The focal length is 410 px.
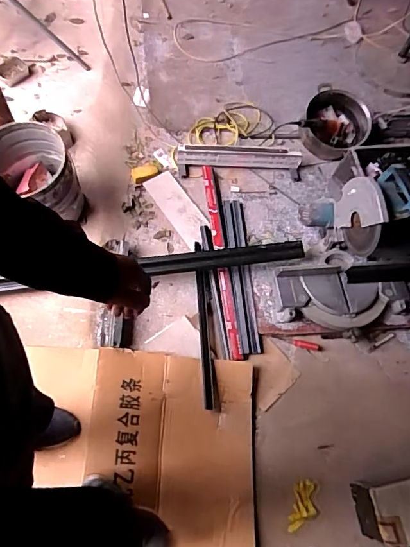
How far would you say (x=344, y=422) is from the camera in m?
1.481

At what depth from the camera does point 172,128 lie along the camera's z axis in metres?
1.740

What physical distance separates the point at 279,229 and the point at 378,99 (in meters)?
0.905

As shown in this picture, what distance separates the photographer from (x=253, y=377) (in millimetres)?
1439

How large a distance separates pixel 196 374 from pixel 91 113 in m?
1.136

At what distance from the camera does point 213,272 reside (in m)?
1.512

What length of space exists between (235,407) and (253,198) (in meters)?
0.810

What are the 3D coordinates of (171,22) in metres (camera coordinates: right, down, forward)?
(-0.167, -1.250, 1.959)

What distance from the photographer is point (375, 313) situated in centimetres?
150.8

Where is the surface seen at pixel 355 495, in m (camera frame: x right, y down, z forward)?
(0.451, 0.667, 1.349)

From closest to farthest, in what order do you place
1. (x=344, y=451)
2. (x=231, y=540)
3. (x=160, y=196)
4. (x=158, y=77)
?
(x=231, y=540) < (x=344, y=451) < (x=160, y=196) < (x=158, y=77)

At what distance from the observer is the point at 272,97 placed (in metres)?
1.876

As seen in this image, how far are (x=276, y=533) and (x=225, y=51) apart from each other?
1.953 metres

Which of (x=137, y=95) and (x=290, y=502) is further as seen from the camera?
(x=137, y=95)

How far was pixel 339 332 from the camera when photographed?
1514 mm

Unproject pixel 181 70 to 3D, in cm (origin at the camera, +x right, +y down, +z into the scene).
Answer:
(-11.3, -95.4, 187.0)

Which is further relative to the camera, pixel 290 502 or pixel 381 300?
pixel 381 300

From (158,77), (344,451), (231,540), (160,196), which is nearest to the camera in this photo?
(231,540)

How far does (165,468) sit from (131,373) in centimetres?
29.9

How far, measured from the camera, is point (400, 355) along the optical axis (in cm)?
154.0

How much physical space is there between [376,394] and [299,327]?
0.345 metres

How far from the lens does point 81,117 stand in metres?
1.661

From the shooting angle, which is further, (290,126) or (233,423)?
(290,126)
